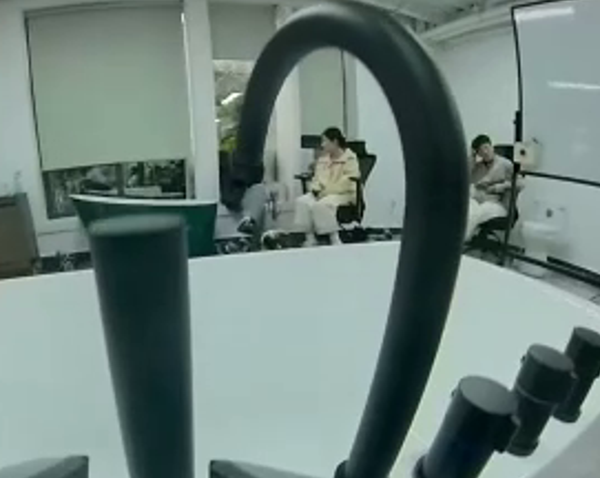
Is the point at x=89, y=107 more remote from the camera than the point at x=399, y=149? Return a boolean.
False
Estimate the real-world distance between the point at x=346, y=156 and the point at x=399, y=149. A rough figure will do. Tell me briefly.
That's roughly 4 ft.
The point at x=45, y=324 — depth? A rough figure will do. Tell me briefly.
Looks like 2 ft.
What depth would a depth sensor at the camera report for the point at x=346, y=156? A rough figure will do. Tell me briefly.
10 ft or so.
Does the point at x=153, y=167 appear deeper in the image than the point at x=313, y=94? Return a boolean.
False
what depth is the point at x=335, y=169 at
A rough figure will do. Tell me briefly.
About 10 ft.
